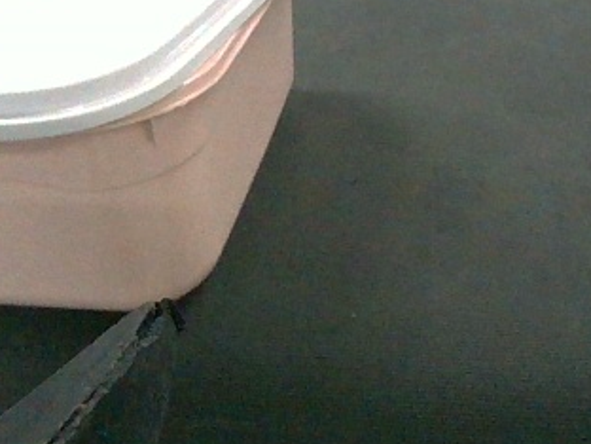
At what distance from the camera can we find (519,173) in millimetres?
524

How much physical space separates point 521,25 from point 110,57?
1.775 ft

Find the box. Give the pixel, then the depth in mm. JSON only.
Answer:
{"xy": [40, 181], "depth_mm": 364}

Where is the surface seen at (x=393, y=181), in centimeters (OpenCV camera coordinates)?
(6.8, -2.9, 53.0)

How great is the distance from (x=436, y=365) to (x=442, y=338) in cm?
1.6

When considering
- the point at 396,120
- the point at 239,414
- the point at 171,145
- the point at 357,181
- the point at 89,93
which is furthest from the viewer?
the point at 396,120

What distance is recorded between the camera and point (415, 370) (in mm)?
405

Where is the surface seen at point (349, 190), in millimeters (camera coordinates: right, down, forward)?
(37, -22, 525)

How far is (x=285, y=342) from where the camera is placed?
1.393 feet

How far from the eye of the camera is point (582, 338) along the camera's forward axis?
0.400 metres

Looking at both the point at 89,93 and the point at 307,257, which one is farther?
the point at 307,257

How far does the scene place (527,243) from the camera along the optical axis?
46.2 cm

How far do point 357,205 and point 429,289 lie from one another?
9.3 centimetres

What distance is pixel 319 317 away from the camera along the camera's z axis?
1.421ft

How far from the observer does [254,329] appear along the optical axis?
0.431 m

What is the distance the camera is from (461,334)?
414 mm

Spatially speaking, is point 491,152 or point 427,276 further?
point 491,152

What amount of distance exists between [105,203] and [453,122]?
12.32 inches
